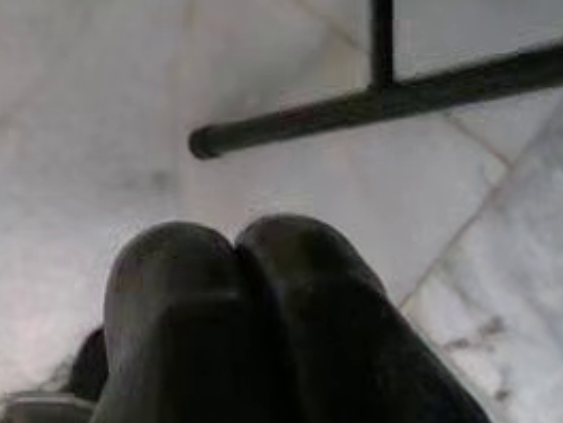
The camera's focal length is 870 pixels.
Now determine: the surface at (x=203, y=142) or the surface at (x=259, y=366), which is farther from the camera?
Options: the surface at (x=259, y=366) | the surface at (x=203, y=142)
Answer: the surface at (x=203, y=142)
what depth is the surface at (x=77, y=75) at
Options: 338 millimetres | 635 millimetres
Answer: 635 millimetres
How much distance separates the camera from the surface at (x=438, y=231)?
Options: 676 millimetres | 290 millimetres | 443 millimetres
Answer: 676 millimetres
